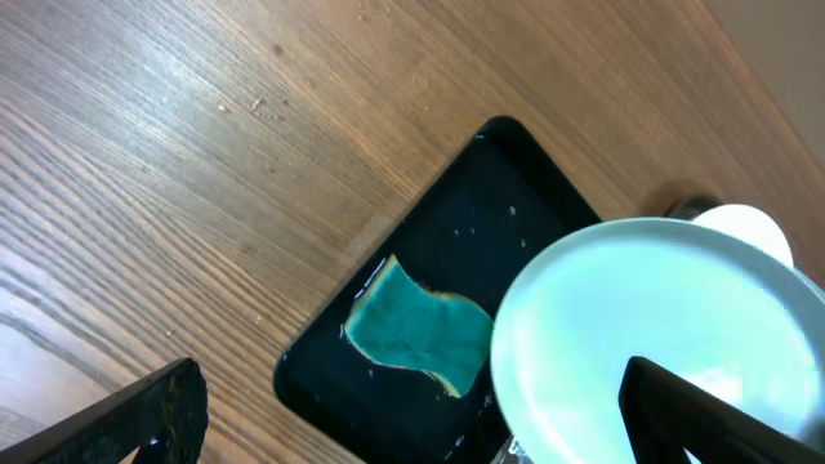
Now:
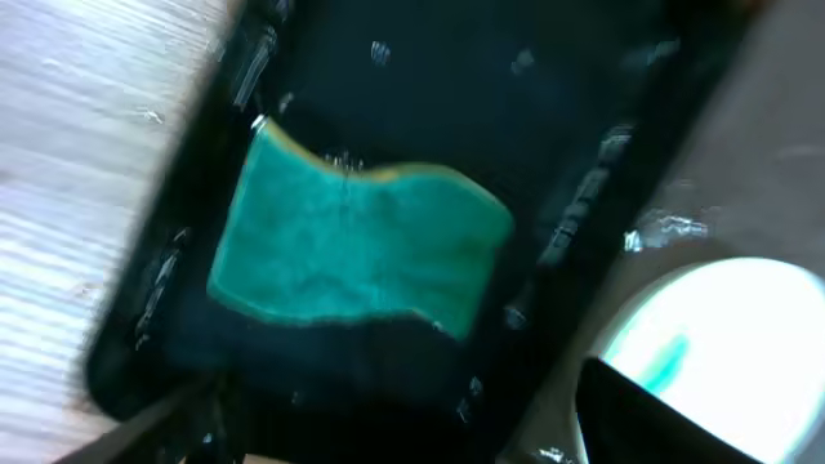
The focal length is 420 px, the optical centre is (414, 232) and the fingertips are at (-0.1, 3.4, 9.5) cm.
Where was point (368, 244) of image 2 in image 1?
[431, 331]
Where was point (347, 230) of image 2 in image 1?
[423, 321]
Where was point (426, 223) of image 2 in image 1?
[462, 326]
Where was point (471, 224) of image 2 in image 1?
[480, 333]
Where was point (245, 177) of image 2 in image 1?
[382, 281]
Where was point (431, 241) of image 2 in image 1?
[461, 337]
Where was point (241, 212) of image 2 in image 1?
[375, 298]
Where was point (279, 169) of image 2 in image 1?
[399, 281]
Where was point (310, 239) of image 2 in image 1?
[403, 321]
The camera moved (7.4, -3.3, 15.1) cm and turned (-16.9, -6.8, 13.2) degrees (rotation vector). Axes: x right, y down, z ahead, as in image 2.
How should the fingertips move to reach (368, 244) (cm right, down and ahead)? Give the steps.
Same point in image 1: (431, 331)
Lens distortion: small
With the camera's turn undone = (431, 331) rotated by (16.9, 6.8, -13.2) degrees = (488, 195)
Shift in x = 488 - 368 = 120 px
Pixels from centre = 488 - 414 = 74 px
Depth = (focal length · move right - pixels from centre · move ahead) / shift = (420 · 7.4 - 74 · 15.1) / 120 = (3108 - 1117.4) / 120 = 1990.6 / 120 = 16.6 cm
Right of the camera = (x - centre x) · depth / focal length = (368 - 414) · 16.6 / 420 = -1.8 cm
Down from the camera = (y - centre y) · depth / focal length = (244 - 232) · 16.6 / 420 = 0.5 cm
Offset = (right, down, depth) - fingertips = (-1.8, 0.5, 16.6) - (-0.1, 3.4, 9.5) = (-1.7, -2.9, 7.1) cm
If I closed now, would that point be between the fingertips? no
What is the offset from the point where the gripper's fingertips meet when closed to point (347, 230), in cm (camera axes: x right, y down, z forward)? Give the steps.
Same point in image 1: (423, 321)
Lens distortion: small
With the camera's turn undone = (423, 321) rotated by (16.9, 6.8, -13.2) degrees = (478, 187)
Shift in x = 478 - 347 = 131 px
Pixels from centre = 478 - 414 = 64 px
Depth = (focal length · move right - pixels from centre · move ahead) / shift = (420 · 7.4 - 64 · 15.1) / 131 = (3108 - 966.4) / 131 = 2141.6 / 131 = 16.3 cm
Right of the camera = (x - centre x) · depth / focal length = (347 - 414) · 16.3 / 420 = -2.6 cm
Down from the camera = (y - centre y) · depth / focal length = (230 - 232) · 16.3 / 420 = -0.1 cm
Offset = (right, down, depth) - fingertips = (-2.6, -0.1, 16.3) - (-0.1, 3.4, 9.5) = (-2.5, -3.5, 6.8) cm
If I closed now, would that point be between the fingertips? no
